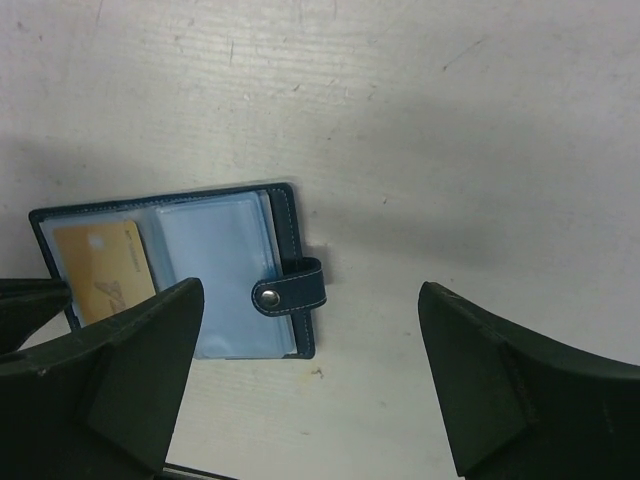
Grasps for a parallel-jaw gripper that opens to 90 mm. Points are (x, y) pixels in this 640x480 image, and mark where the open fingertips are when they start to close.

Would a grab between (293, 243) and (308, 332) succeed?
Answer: Yes

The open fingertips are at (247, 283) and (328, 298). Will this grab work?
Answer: No

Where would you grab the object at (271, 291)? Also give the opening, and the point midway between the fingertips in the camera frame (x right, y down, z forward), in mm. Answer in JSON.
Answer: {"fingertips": [[279, 251], [294, 327]], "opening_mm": 44, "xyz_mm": [-16, 28, 208]}

